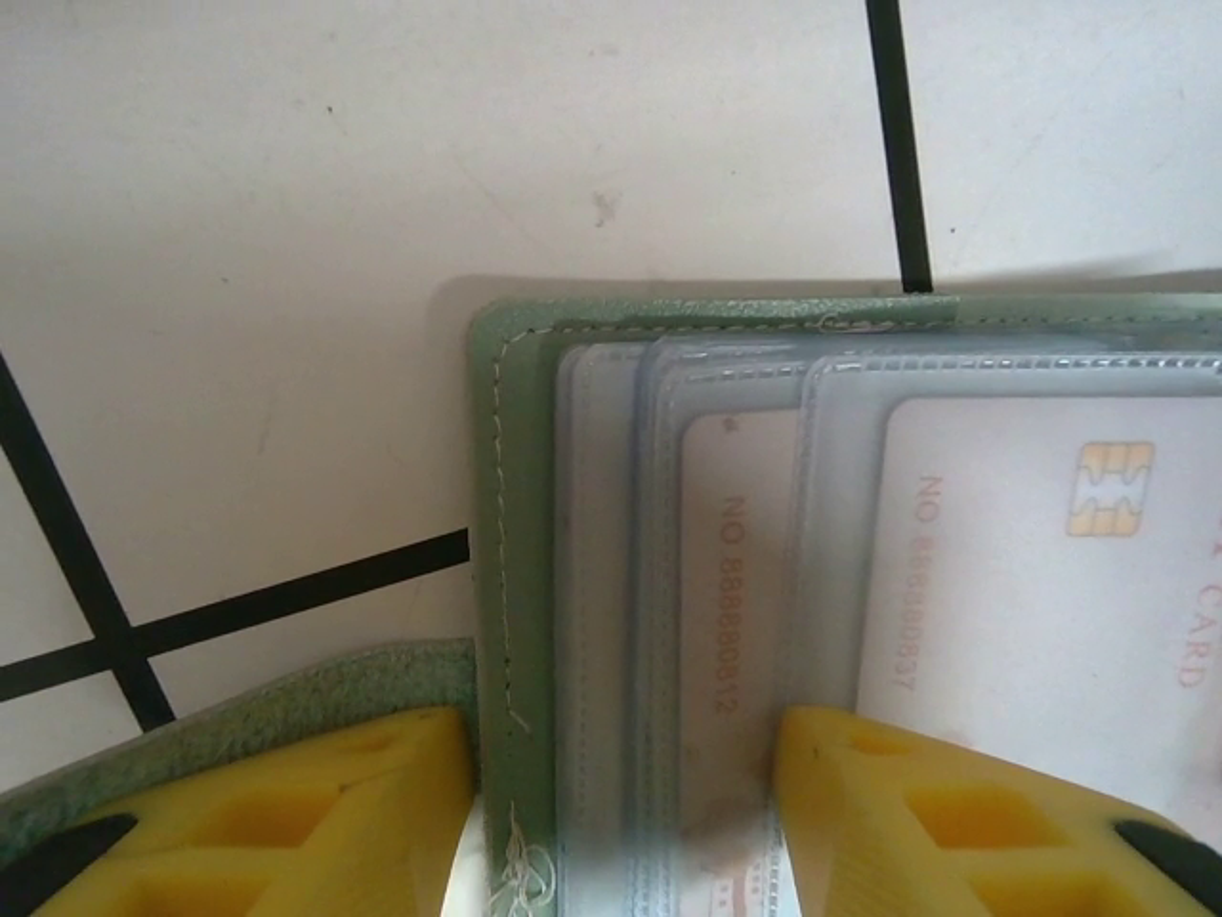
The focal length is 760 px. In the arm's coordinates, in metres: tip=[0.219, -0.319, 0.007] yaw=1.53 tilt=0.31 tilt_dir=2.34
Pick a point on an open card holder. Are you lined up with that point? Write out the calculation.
Open card holder: pixel (518, 480)
Spot straight below the gripper: (618, 738)
Gap right in the picture: about -0.011 m
Gap up in the picture: about 0.034 m
Picture right, in the arm's axes = (cos(yaw), sin(yaw)) = (cos(1.53), sin(1.53)) = (0.041, 0.999)
Picture up, in the arm's axes = (-sin(yaw), cos(yaw)) = (-0.999, 0.041)
Move = gap right * picture right + gap up * picture up = -0.011 * (0.041, 0.999) + 0.034 * (-0.999, 0.041) = (-0.034, -0.010) m
New position = tip + move = (0.219, -0.319) + (-0.034, -0.010) = (0.185, -0.329) m
Length of the move = sqrt((-0.034)^2 + (-0.010)^2) = 0.035 m
Lined up (within 0.02 m)? 0.035 >= 0.02, so no
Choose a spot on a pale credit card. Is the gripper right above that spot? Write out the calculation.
Pale credit card: pixel (1012, 575)
Spot straight below the gripper: (618, 738)
Gap right in the picture: about 0.045 m
Gap up in the picture: about 0.021 m
Picture right, in the arm's axes = (cos(yaw), sin(yaw)) = (cos(1.53), sin(1.53)) = (0.041, 0.999)
Picture up, in the arm's axes = (-sin(yaw), cos(yaw)) = (-0.999, 0.041)
Move = gap right * picture right + gap up * picture up = 0.045 * (0.041, 0.999) + 0.021 * (-0.999, 0.041) = (-0.019, 0.046) m
New position = tip + move = (0.219, -0.319) + (-0.019, 0.046) = (0.200, -0.273) m
Length of the move = sqrt((-0.019)^2 + 0.046^2) = 0.050 m
Lined up (within 0.02 m)? 0.050 >= 0.02, so no
